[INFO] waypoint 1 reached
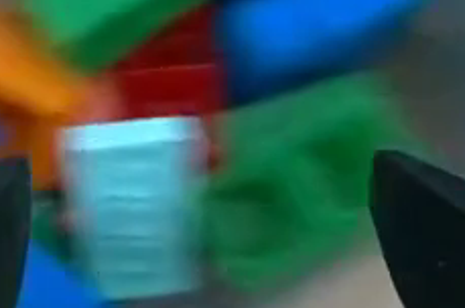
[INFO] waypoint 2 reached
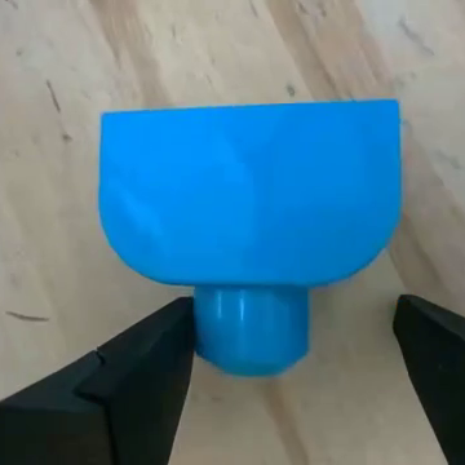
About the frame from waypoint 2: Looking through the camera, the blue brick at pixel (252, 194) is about 8 centimeters away.
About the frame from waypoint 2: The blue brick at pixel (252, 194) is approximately 6 centimeters in width.
